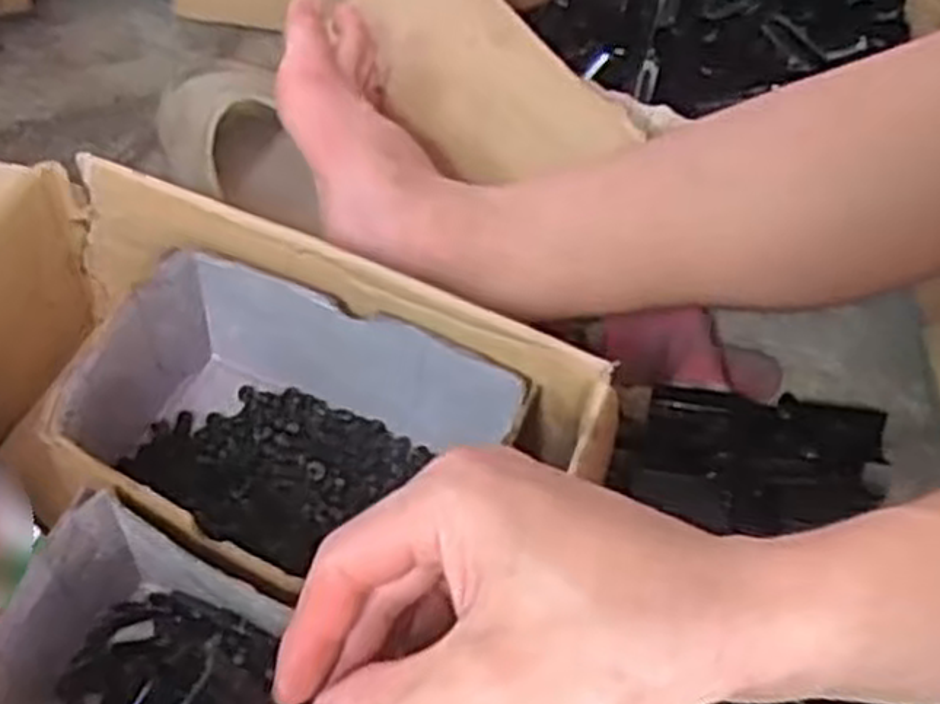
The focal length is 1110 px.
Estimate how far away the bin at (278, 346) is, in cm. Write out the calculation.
Endpoints: (54, 412), (527, 388)
Physical span: about 24.8 cm
Apparent span = sqrt((527 - 54)^2 + (412 - 388)^2) = 474 px
Depth = focal length * physical span / apparent span = 1110 * 24.8 / 474 = 58.1 cm
